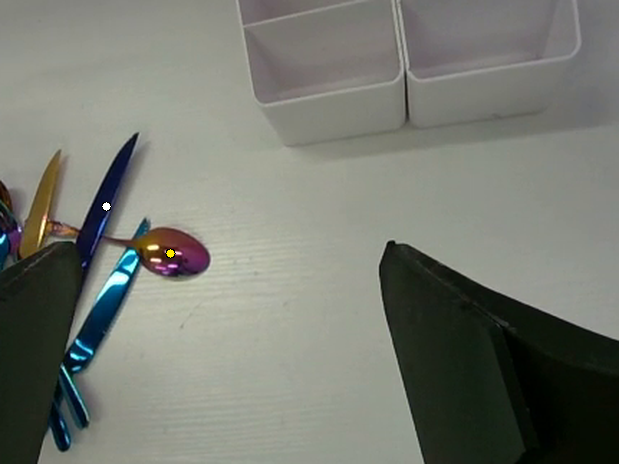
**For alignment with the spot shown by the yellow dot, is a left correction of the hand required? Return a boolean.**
true

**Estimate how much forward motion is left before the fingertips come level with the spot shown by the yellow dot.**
approximately 14.2 centimetres

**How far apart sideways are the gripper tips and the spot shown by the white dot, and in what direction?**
left by 9.3 centimetres

